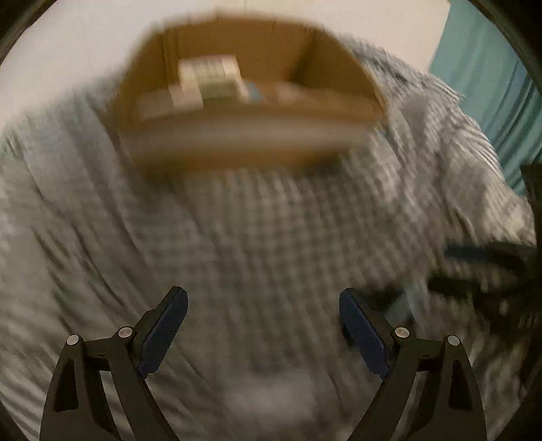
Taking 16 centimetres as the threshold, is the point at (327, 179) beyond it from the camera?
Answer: yes
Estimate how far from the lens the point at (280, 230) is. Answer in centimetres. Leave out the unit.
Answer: 23.6
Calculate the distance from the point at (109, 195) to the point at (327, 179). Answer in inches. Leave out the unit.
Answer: 11.1
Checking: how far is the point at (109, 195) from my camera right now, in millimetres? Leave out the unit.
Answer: 198
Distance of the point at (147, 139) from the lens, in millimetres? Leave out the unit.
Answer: 155
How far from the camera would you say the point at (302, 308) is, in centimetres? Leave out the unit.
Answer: 20.4
